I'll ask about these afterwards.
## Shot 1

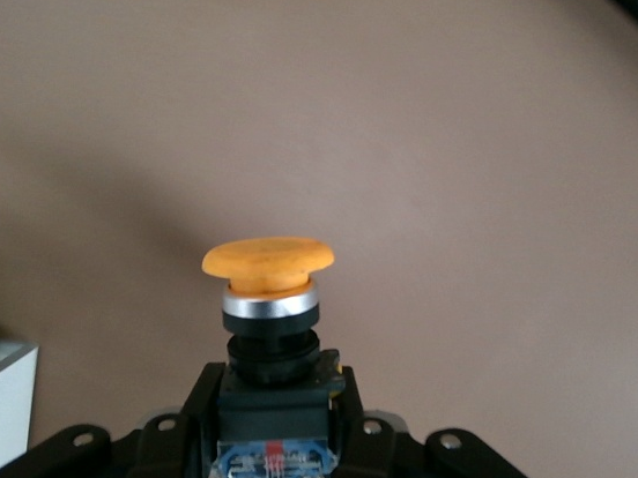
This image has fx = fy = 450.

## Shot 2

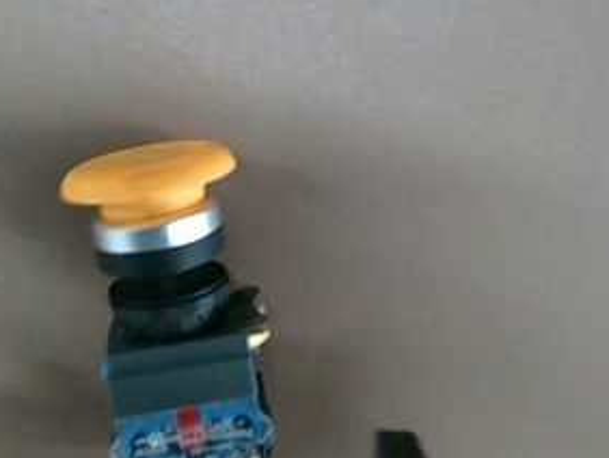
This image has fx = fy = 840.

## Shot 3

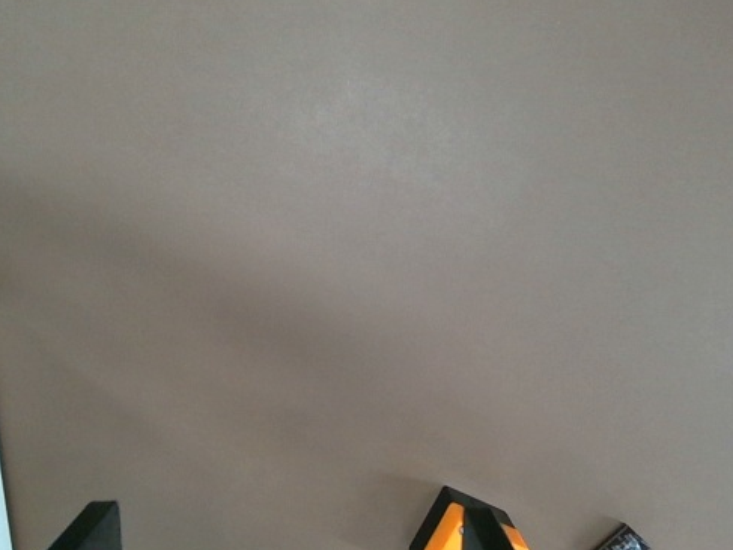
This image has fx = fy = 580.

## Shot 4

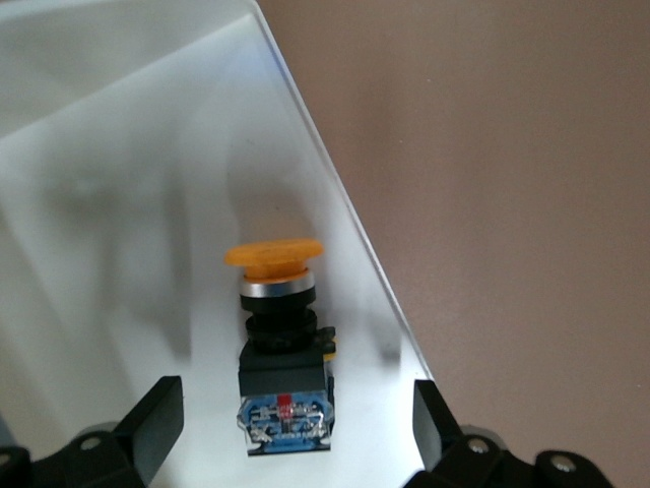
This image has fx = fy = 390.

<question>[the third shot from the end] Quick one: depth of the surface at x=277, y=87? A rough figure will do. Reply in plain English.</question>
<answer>About 20 cm from the camera.</answer>
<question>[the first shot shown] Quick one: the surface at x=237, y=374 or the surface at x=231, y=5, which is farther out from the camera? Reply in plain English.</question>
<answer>I'd go with the surface at x=231, y=5.</answer>
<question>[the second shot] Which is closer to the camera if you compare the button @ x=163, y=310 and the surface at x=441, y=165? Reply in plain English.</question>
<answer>The button @ x=163, y=310 is closest.</answer>
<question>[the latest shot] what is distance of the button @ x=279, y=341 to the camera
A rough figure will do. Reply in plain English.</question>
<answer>Approximately 15 cm.</answer>
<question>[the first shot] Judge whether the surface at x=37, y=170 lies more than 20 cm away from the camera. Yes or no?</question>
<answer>yes</answer>
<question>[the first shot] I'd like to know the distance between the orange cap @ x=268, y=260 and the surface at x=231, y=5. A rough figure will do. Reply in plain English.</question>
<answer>36 cm</answer>
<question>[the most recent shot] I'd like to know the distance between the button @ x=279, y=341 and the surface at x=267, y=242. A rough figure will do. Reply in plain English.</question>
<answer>That's roughly 4 cm.</answer>
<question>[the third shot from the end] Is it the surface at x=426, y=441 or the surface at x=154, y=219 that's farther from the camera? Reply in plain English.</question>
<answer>The surface at x=426, y=441, by depth.</answer>
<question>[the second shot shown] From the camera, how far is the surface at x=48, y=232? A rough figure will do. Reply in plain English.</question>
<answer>Close to 20 cm.</answer>
